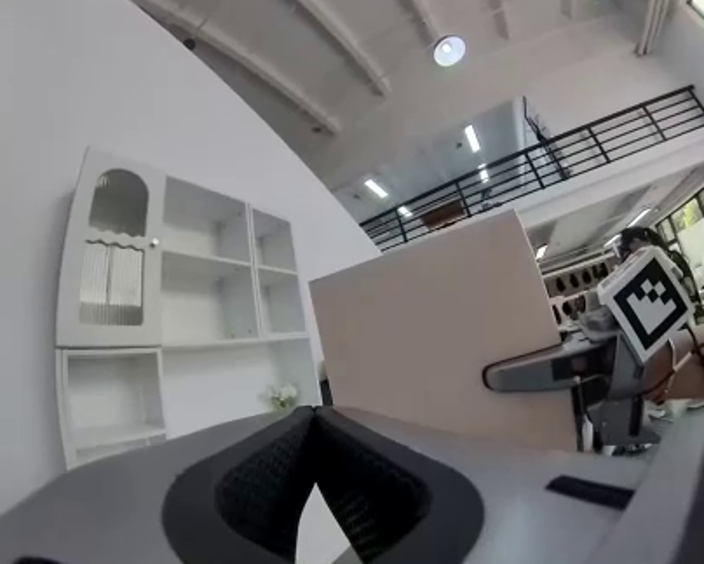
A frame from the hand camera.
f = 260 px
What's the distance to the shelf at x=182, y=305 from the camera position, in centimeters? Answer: The distance between the lens and the shelf at x=182, y=305 is 93.5 cm.
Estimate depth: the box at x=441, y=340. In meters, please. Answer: Relative to the camera, the box at x=441, y=340 sits at a depth of 0.247 m.
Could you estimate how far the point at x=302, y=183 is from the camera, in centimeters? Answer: Along the camera's viewing axis, the point at x=302, y=183 is 203.1 cm out.
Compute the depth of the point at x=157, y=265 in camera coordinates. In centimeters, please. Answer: The camera sees the point at x=157, y=265 at a depth of 67.8 cm.
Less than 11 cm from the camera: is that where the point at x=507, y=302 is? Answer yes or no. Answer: no
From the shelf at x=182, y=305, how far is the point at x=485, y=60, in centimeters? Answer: The straight-line distance between the shelf at x=182, y=305 and the point at x=485, y=60 is 639.4 cm.
